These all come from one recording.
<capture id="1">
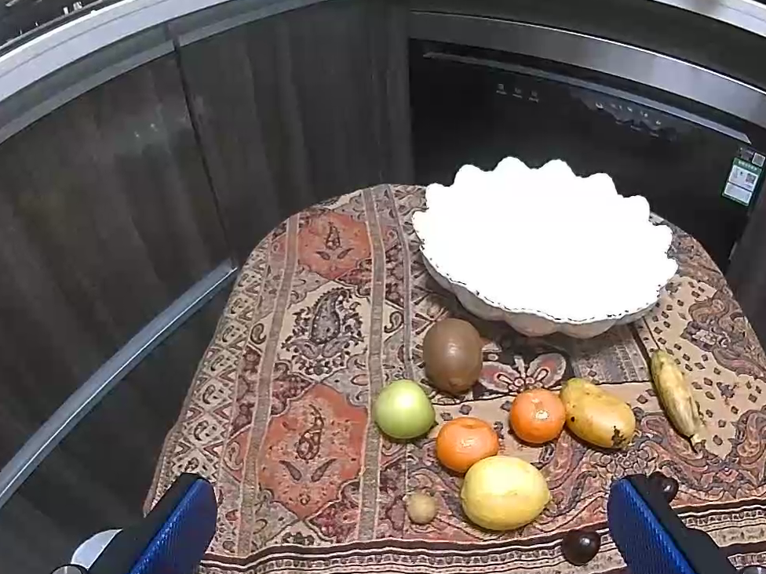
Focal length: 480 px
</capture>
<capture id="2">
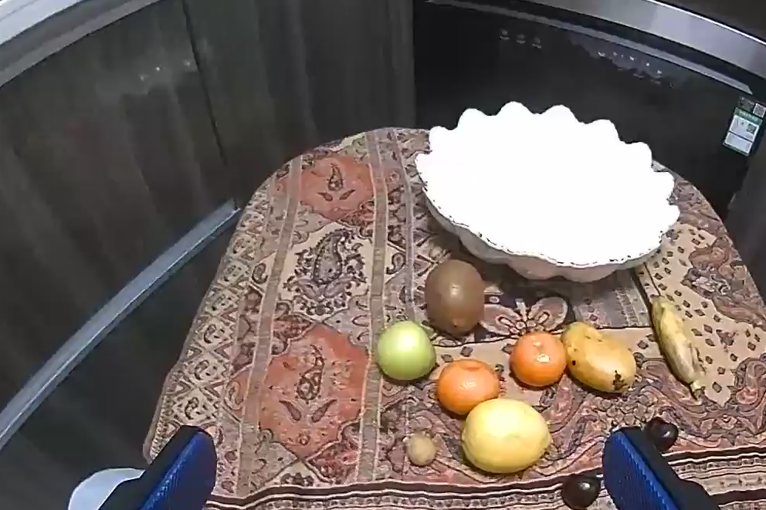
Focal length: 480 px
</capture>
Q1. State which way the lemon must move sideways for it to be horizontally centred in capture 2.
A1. left

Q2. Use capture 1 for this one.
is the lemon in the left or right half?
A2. right

